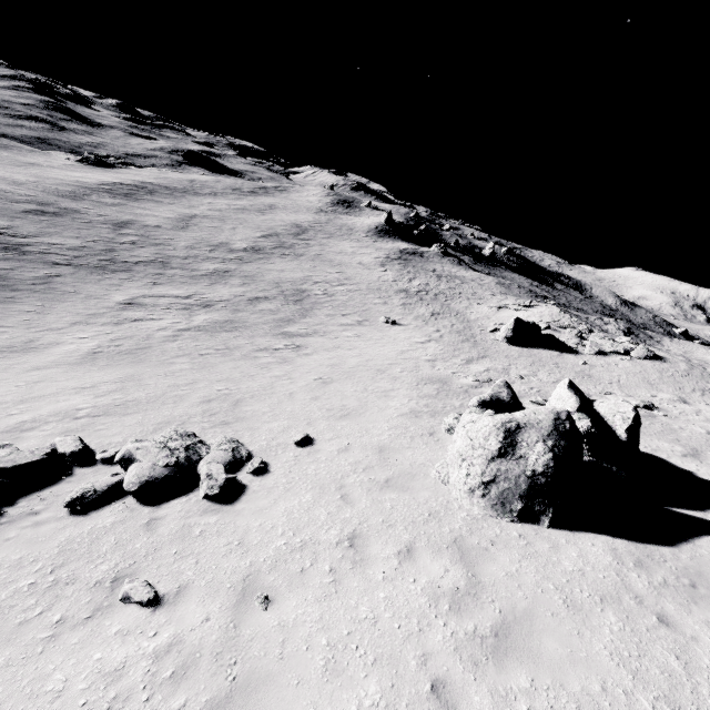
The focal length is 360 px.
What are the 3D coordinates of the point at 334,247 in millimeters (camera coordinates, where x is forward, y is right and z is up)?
(58656, -3391, 17689)

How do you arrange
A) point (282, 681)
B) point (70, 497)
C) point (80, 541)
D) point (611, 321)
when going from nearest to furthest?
point (282, 681), point (80, 541), point (70, 497), point (611, 321)

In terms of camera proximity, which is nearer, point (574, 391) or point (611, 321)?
point (574, 391)

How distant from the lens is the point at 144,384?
14539 mm

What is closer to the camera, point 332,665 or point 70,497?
point 332,665

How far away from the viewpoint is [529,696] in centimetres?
471

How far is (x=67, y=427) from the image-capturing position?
10867 millimetres

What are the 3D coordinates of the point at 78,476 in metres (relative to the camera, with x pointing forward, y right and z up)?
(8.70, -6.79, -2.98)

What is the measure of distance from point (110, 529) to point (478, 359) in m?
22.1

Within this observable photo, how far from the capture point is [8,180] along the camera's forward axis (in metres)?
48.5

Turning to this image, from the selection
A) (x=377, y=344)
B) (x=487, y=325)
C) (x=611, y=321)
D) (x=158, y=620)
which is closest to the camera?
(x=158, y=620)

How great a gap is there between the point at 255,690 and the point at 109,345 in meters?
18.8

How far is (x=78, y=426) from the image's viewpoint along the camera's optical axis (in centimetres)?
1098

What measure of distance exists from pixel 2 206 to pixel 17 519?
45390 millimetres

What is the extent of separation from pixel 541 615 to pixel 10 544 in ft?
31.6

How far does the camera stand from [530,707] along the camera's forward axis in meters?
4.58

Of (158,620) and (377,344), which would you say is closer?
(158,620)

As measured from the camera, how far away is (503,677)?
491 centimetres

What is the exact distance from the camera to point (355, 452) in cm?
1080

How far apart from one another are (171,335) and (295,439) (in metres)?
14.4

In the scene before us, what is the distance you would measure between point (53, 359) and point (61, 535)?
1250 cm

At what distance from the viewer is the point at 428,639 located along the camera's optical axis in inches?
212

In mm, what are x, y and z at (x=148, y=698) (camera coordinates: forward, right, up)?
(4473, -2607, -4326)
